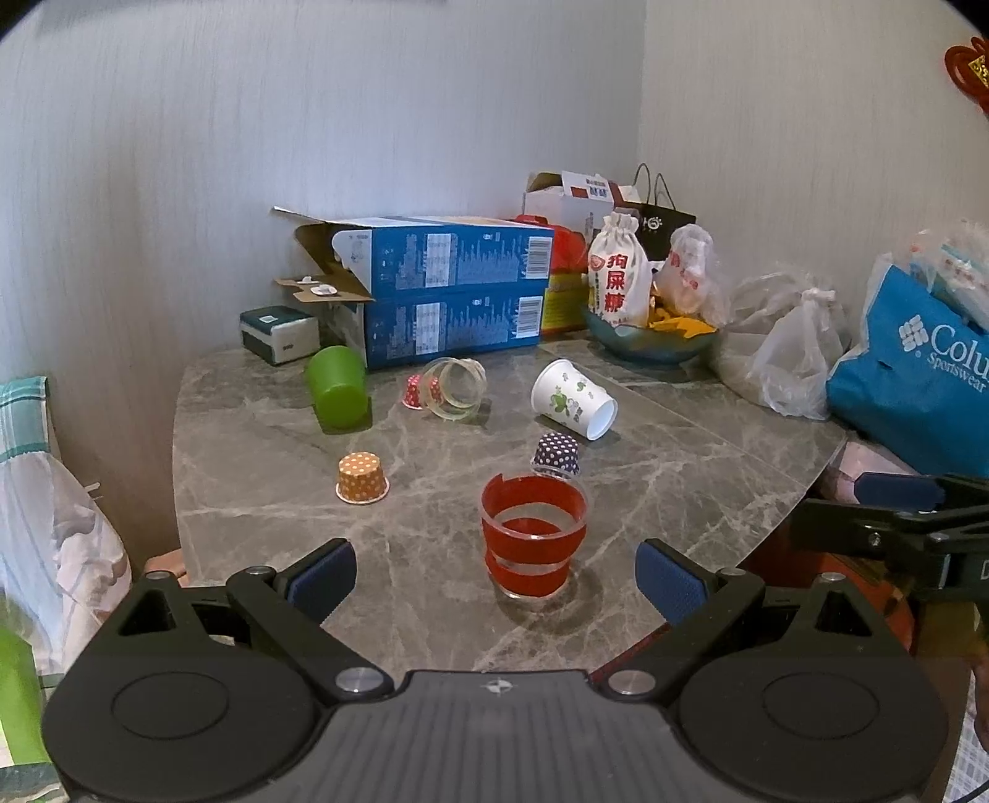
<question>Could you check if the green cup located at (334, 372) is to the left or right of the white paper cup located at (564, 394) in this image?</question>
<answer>left</answer>
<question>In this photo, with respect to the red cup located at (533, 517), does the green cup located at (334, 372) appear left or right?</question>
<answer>left</answer>
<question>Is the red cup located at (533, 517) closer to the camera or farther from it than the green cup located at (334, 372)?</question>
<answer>closer</answer>
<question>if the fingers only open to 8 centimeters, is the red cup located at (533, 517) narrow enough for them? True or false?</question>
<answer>True</answer>
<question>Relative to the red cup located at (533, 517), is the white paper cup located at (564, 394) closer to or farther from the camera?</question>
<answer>farther</answer>
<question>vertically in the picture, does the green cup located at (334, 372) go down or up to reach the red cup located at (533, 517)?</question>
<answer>down</answer>
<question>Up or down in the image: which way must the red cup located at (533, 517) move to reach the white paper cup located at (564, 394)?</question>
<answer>up</answer>
